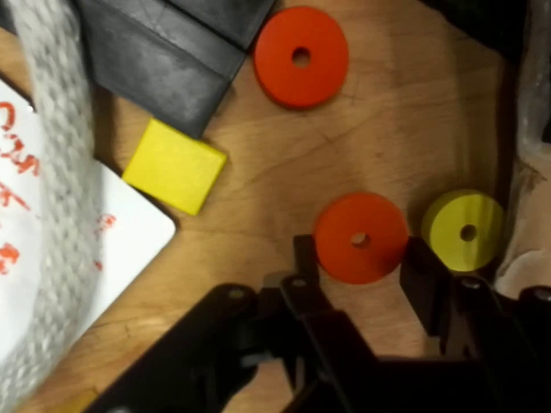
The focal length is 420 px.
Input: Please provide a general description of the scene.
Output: The photo shows a wooden surface holding orange and yellow discs with central holes, a yellow block and a dark, flat-sided object. A thick whitish rope lies over a white card with red writing on the left. Black gripper fingers reach in from the bottom, around one of the orange discs.
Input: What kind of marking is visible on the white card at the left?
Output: Red handwriting
Input: Give me the depth of the yellow disc near (x=454, y=220).
Output: 17.8 centimeters.
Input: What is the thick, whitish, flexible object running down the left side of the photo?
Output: It appears to be a thick piece of braided rope or cord.
Input: What distance separates pixel (x=2, y=240) from the camera?
Output: 16.8 centimeters.
Input: How far is pixel (x=298, y=205) from the yellow disc near (x=454, y=220)?
Output: 6.7 centimeters.
